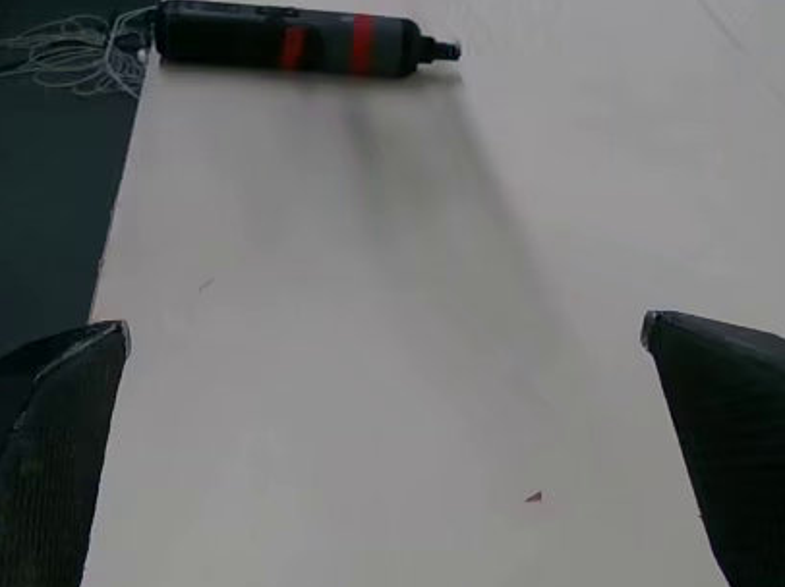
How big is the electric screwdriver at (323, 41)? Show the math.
Actual size ~ 17.3 cm
Edges: (154, 28), (459, 52)
Size in the image = sqrt((459 - 154)**2 + (52 - 28)**2) = 306 px
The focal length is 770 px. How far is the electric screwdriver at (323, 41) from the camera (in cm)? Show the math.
Distance = focal length * actual size / size in the image = 770 * 17.3 / 306 = 43.5 cm
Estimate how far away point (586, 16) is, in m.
0.507
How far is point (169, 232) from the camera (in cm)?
33.8
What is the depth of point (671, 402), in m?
0.099
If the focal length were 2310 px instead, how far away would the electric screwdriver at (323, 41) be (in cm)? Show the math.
Distance = focal length * actual size / size in the image = 2310 * 17.3 / 306 = 130.6 cm
